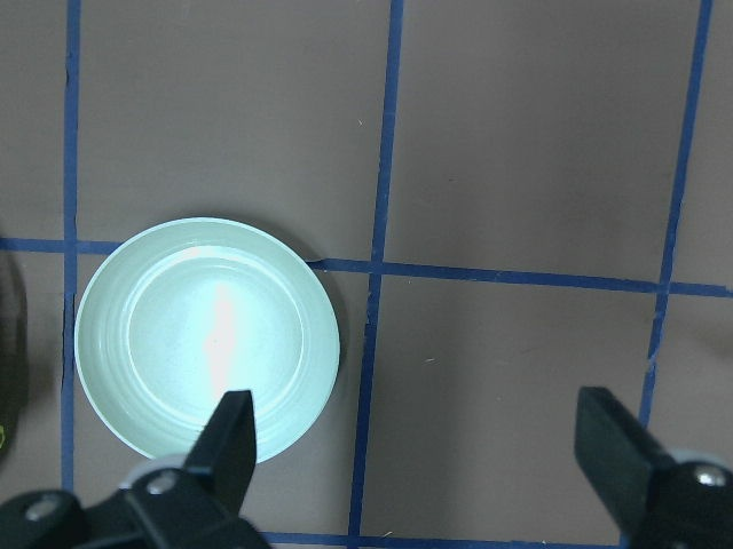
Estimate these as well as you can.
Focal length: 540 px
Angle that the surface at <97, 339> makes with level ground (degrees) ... 31
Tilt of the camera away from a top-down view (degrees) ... 8
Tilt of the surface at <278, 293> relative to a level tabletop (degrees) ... 12
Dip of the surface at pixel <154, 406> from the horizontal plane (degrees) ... 16
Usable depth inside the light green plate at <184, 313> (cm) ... 1.9
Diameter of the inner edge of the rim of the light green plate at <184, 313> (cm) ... 18.8
